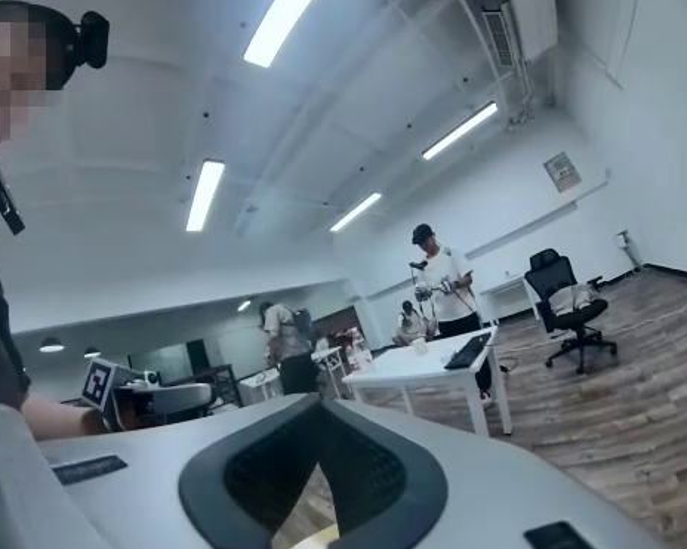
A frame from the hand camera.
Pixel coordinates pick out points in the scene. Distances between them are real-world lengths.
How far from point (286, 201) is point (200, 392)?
Estimated: 452.3 centimetres.

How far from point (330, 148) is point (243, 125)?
Estimated: 143.7 centimetres.

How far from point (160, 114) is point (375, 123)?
Estimated: 302.7 centimetres.

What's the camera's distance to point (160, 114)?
About 184.7 centimetres from the camera.

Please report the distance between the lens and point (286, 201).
The depth is 433.5 centimetres.

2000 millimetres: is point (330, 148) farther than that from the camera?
Yes.

